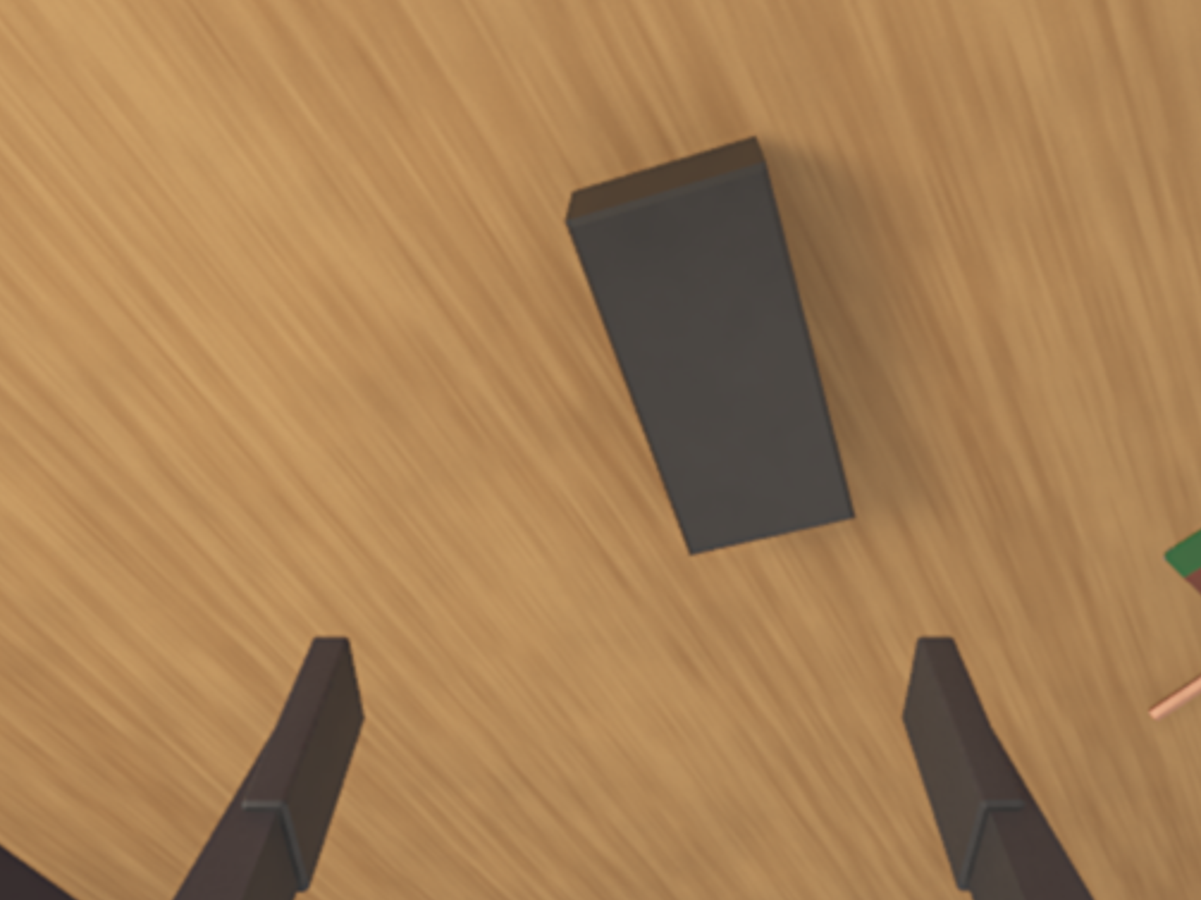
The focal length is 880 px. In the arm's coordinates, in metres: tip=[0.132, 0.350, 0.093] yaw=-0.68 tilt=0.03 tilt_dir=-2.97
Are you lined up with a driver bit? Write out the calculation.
Driver bit: at (1190, 691)
Going straight down, the gripper lands at: (641, 354)
Gap right in the image ≈ 0.188 m
Gap up in the image ≈ -0.141 m
Image right, in the arm's axes = (cos(yaw), sin(yaw)) = (cos(-0.68), sin(-0.68)) = (0.778, -0.629)
Image up, in the arm's axes = (-sin(yaw), cos(yaw)) = (0.629, 0.778)
Move = gap right · image right + gap up · image up = 0.188 · (0.778, -0.629) + (-0.141) · (0.629, 0.778) = (0.058, -0.228) m
Goal = tip + move = (0.132, 0.350) + (0.058, -0.228) = (0.190, 0.122) m
Distance to move = √(0.058² + (-0.228)²) = 0.235 m
Lined up (within 0.02 m)? 0.235 ≥ 0.02, so no
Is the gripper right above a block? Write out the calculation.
Block: at (712, 344)
Going straight down, the gripper lands at: (641, 354)
Gap right in the image ≈ 0.017 m
Gap up in the image ≈ 0.002 m
Image right, in the arm's axes = (cos(yaw), sin(yaw)) = (cos(-0.68), sin(-0.68)) = (0.778, -0.629)
Image up, in the arm's axes = (-sin(yaw), cos(yaw)) = (0.629, 0.778)
Move = gap right · image right + gap up · image up = 0.017 · (0.778, -0.629) + 0.002 · (0.629, 0.778) = (0.014, -0.009) m
Goal = tip + move = (0.132, 0.350) + (0.014, -0.009) = (0.146, 0.341) m
Distance to move = √(0.014² + (-0.009)²) = 0.017 m
Lined up (within 0.02 m)? 0.017 < 0.02, so yes
